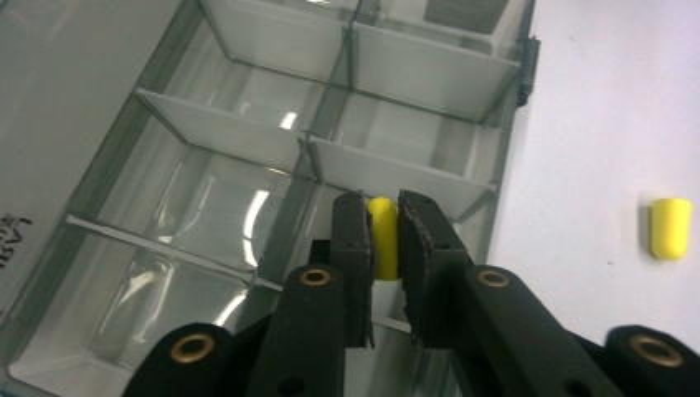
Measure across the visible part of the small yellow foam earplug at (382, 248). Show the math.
Real size ≈ 2.1 cm
Edge pixels: (381, 197), (383, 280)
Size in the image = √((383 − 381)² + (280 − 197)²) = 83 px
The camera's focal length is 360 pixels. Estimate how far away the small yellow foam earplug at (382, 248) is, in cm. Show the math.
Depth = focal length × real size / size in the image = 360 × 2.1 / 83 = 9.1 cm
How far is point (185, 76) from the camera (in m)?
0.17
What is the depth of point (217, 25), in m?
0.15
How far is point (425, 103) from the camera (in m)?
0.16
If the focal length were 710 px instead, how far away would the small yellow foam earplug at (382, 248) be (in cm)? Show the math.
Depth = focal length × real size / size in the image = 710 × 2.1 / 83 = 18.0 cm
